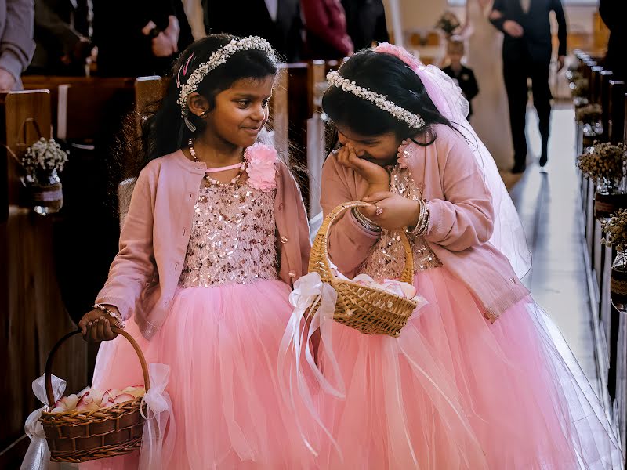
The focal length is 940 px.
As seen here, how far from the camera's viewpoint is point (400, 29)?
56.2ft

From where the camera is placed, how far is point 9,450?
3.46m

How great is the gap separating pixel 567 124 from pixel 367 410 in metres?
13.4

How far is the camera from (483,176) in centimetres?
269

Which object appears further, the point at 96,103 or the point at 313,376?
the point at 96,103

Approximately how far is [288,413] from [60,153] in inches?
63.1

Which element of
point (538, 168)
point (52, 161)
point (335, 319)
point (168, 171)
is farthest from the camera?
point (538, 168)

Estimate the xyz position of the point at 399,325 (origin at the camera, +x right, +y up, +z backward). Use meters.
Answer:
(0.21, -0.22, -2.32)

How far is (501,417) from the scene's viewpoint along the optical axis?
8.14 feet

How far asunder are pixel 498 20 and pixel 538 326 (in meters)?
7.62

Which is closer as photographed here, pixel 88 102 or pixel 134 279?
pixel 134 279

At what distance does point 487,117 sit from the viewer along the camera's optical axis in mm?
10180

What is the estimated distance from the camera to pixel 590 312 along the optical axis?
204 inches

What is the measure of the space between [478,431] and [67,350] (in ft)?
6.91

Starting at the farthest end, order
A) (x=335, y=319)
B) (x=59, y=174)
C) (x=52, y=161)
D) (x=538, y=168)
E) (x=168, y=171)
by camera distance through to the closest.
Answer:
1. (x=538, y=168)
2. (x=59, y=174)
3. (x=52, y=161)
4. (x=168, y=171)
5. (x=335, y=319)

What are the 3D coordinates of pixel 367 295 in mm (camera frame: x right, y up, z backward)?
(129, -144, -2220)

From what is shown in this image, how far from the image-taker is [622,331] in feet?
11.1

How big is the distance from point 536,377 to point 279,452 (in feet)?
2.38

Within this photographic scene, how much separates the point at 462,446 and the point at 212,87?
119 cm

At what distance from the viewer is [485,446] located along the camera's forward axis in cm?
246

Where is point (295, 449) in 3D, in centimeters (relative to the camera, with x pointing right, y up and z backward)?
(-5, -56, -248)

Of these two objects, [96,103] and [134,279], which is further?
[96,103]

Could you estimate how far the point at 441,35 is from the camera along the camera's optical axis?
16763 mm
